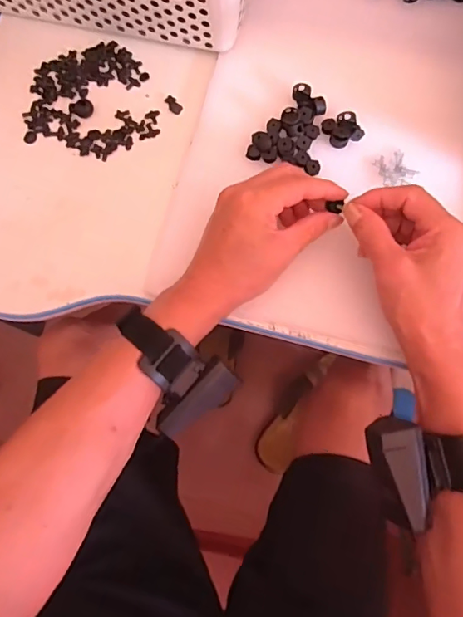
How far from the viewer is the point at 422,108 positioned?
17.19 inches

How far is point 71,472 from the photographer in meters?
0.32

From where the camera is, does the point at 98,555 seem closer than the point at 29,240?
No

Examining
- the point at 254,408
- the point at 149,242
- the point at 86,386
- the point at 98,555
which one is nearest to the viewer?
the point at 86,386

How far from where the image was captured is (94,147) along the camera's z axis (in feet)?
1.46

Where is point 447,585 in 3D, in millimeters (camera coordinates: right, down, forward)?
(140, 177, 347)

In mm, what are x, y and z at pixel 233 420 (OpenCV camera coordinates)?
(4, 221, 1034)

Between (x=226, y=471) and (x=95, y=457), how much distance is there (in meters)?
0.73

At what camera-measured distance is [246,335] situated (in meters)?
1.01

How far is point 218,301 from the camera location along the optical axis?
36.2 cm

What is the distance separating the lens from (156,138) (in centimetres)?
44.7

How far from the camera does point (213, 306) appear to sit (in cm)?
36.2

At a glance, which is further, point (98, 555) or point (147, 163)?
point (98, 555)

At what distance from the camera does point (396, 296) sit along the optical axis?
1.130 feet

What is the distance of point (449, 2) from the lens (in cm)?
46.4

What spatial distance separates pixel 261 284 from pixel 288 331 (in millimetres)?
61

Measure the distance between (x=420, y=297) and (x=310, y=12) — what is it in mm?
319

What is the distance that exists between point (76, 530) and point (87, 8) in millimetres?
438

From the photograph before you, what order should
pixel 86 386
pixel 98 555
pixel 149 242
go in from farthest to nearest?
1. pixel 98 555
2. pixel 149 242
3. pixel 86 386

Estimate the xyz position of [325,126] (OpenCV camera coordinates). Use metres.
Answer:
(0.085, -0.165, 0.427)

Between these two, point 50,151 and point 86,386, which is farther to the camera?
point 50,151

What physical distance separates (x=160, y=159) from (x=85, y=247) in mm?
105

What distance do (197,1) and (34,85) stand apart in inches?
7.21
